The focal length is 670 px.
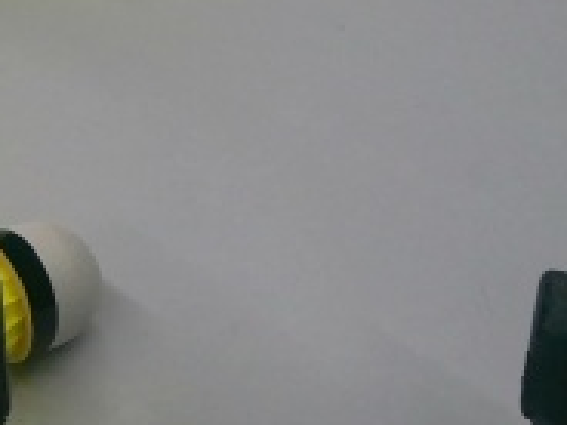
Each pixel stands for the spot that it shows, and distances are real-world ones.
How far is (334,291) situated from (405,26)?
0.141m

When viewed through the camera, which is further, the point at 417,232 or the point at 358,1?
the point at 358,1

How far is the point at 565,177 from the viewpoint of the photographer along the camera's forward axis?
0.211 meters

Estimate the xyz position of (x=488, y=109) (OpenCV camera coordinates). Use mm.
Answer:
(66, -33, 232)

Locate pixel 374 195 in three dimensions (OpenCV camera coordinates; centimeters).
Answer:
(2.5, -0.4, 19.2)

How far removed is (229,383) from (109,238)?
5.0 centimetres

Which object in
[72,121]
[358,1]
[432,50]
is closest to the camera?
[72,121]

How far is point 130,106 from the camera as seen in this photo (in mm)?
207

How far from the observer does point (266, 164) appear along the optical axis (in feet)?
0.640

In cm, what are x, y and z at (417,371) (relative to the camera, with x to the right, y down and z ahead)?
(2.9, 3.5, 15.0)

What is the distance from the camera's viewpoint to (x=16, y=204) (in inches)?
6.65

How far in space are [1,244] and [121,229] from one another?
4.8 centimetres

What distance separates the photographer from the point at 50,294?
12.3 cm

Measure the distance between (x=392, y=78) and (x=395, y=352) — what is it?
116mm

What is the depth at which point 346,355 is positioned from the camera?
0.492 feet

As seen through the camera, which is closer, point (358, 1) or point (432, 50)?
point (432, 50)

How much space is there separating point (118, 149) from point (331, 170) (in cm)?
6.1

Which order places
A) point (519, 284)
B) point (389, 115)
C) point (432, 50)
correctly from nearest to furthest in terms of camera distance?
point (519, 284) < point (389, 115) < point (432, 50)

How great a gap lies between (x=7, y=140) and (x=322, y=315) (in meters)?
0.103

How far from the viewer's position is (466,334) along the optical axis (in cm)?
16.0

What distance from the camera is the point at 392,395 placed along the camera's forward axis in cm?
14.4

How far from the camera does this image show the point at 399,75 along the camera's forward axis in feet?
0.789

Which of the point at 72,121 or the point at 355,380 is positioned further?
the point at 72,121
